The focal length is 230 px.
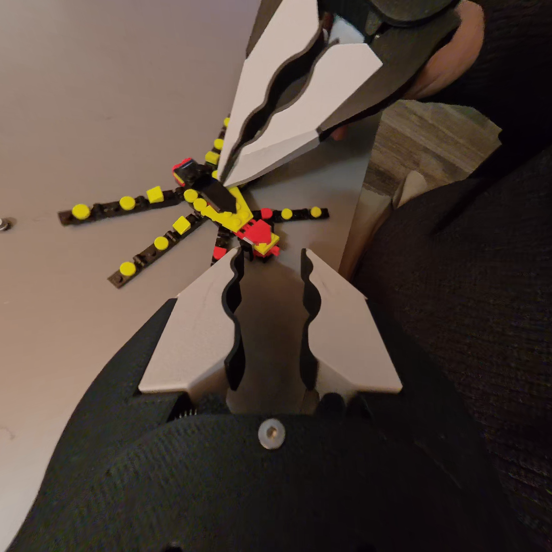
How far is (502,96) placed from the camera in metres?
0.197

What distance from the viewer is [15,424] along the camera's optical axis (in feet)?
0.366

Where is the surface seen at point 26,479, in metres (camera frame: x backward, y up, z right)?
(-0.108, -0.095, -0.116)

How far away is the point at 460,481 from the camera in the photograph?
47mm

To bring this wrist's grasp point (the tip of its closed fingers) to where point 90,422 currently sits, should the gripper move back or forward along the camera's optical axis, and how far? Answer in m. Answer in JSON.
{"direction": "back", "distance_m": 0.097}

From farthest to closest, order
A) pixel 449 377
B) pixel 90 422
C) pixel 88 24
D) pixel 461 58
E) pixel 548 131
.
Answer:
pixel 548 131, pixel 88 24, pixel 461 58, pixel 449 377, pixel 90 422

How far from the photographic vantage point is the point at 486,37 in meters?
0.167

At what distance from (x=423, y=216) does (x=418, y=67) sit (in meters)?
0.128

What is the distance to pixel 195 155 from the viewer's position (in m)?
0.177

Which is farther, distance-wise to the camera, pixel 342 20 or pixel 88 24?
pixel 88 24

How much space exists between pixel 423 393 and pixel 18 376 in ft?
0.586

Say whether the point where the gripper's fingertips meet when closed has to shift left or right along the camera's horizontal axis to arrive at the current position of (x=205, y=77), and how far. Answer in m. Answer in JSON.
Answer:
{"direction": "left", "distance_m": 0.060}

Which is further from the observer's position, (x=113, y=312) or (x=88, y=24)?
(x=88, y=24)

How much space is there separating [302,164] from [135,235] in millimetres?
145

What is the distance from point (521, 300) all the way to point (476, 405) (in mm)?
64

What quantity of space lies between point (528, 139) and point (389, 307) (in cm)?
24.2

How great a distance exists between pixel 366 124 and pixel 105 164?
0.239 meters

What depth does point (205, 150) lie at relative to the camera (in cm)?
18.0

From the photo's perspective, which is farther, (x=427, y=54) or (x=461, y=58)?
(x=461, y=58)

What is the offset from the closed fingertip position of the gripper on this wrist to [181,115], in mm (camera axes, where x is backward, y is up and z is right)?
(-30, 112, -74)

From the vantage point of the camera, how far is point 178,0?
21.2 cm

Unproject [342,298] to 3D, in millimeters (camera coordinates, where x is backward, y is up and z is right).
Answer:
(-95, -9, 27)

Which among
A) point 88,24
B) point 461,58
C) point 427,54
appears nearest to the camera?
point 427,54

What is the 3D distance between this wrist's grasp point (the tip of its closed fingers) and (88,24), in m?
0.234

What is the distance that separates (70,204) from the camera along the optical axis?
14.4 cm

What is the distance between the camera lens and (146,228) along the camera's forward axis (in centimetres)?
15.3

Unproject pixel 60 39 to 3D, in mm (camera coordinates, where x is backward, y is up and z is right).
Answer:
(-170, 173, -158)
